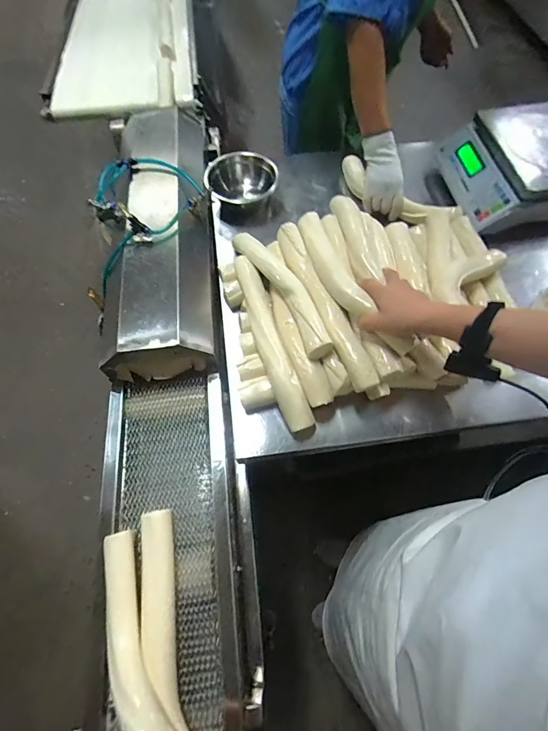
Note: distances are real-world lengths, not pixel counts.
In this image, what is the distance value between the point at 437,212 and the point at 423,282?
0.22 meters

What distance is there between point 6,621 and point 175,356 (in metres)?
1.24

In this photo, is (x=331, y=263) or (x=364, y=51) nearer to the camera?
(x=331, y=263)

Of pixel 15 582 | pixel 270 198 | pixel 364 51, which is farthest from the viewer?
pixel 15 582

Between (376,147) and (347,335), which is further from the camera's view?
(376,147)

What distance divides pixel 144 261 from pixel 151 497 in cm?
42.7

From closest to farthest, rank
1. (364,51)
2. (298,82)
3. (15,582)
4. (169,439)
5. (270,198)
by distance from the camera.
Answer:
(169,439) → (364,51) → (270,198) → (298,82) → (15,582)

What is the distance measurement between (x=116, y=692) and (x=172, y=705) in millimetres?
71

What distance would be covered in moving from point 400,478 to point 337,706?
2.282 feet

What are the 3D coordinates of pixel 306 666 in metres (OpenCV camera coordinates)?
(0.099, 0.927, 1.143)

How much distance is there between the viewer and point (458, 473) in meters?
1.27

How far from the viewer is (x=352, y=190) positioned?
0.91m

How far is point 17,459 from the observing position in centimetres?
146.5

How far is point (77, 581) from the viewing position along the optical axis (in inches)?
51.17

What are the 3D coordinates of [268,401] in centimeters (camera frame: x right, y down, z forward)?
(-0.9, 6.4, 65.4)

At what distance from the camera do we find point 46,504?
133.1 centimetres

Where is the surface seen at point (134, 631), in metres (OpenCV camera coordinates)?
(-0.188, 0.357, 0.498)

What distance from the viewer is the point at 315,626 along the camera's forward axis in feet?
3.92

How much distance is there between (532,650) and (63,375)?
5.787 feet

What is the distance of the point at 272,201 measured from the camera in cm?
92.9

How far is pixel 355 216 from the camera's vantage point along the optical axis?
729mm

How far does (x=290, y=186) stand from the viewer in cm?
95.5
